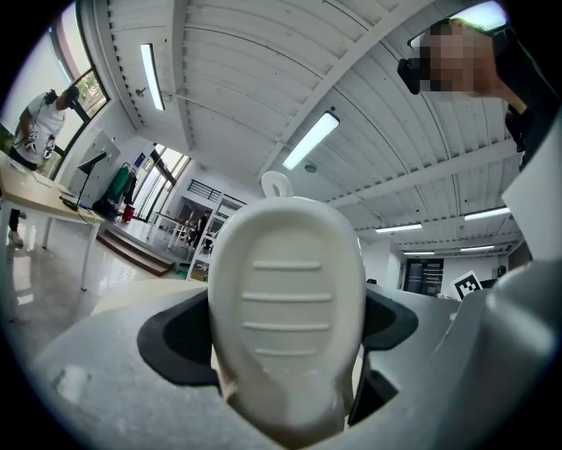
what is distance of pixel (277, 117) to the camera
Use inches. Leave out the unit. 61.9
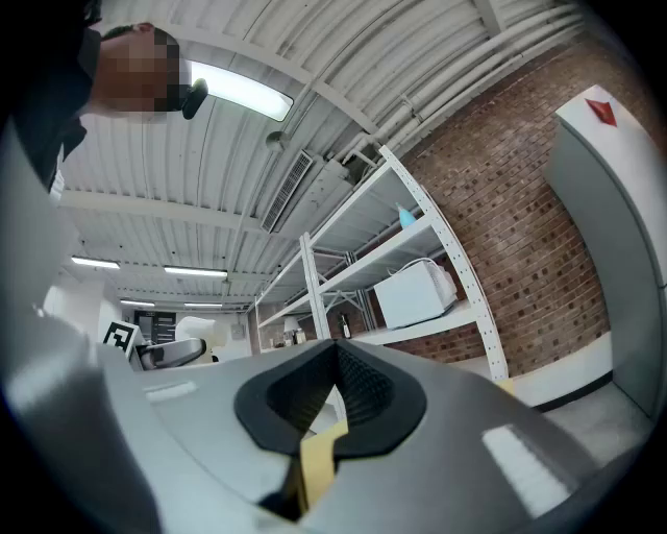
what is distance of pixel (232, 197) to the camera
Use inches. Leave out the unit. 66.0
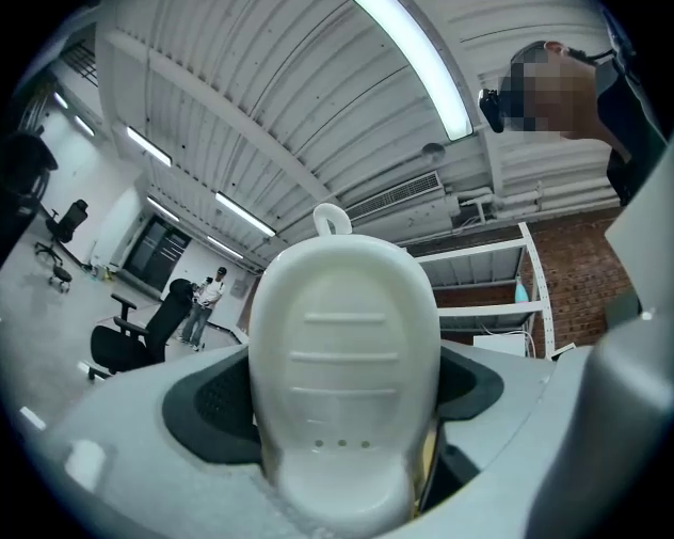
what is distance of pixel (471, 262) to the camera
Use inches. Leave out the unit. 38.7
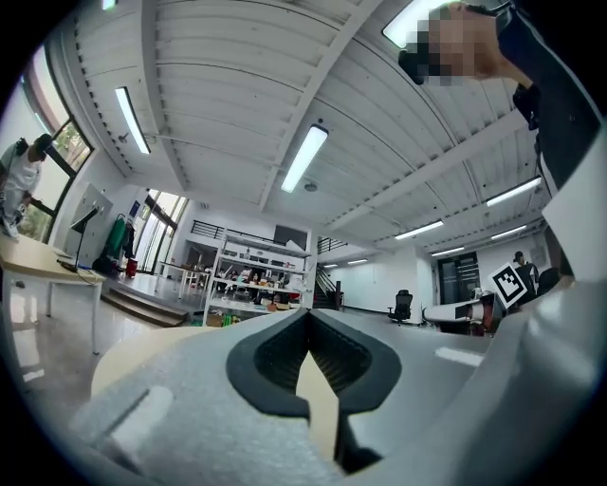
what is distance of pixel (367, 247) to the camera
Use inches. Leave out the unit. 171.6
